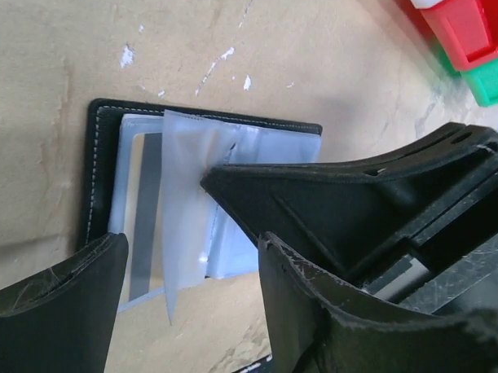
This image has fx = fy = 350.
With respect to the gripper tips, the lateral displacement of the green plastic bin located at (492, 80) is 11.1 in to the right.
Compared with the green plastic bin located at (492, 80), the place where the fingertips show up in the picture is lower.
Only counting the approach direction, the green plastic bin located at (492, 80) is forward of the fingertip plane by 8.5 in.
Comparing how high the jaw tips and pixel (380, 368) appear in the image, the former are higher.
